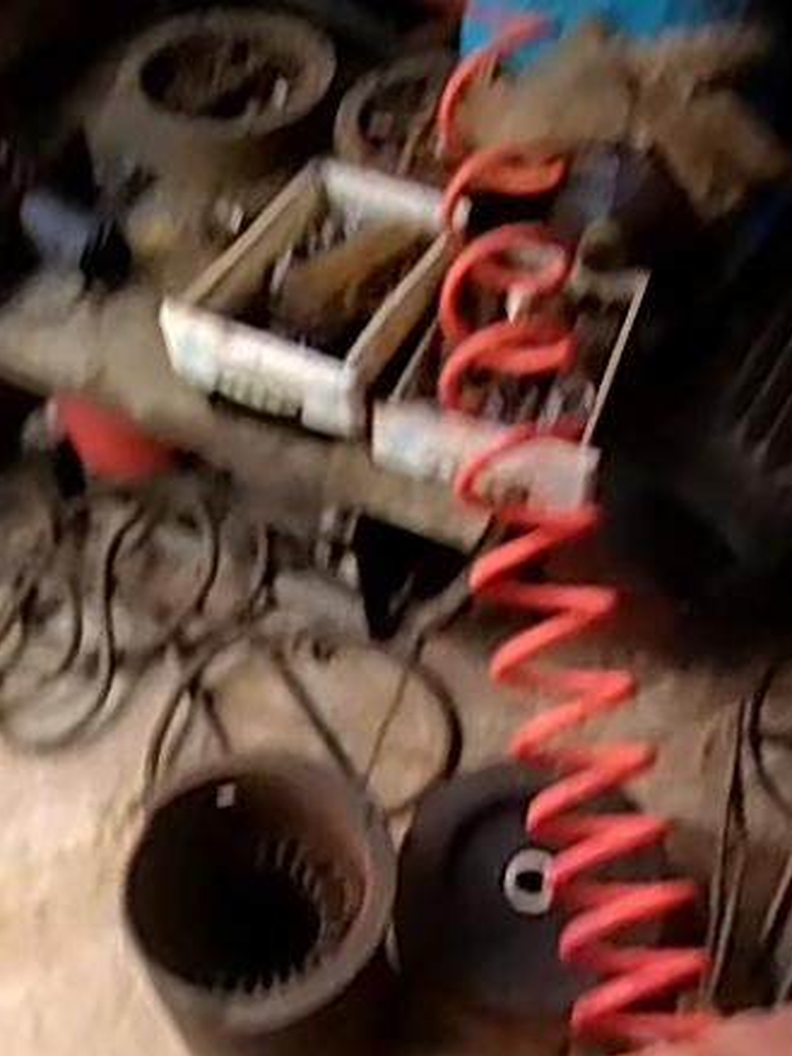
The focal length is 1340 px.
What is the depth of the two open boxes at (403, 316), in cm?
78.9
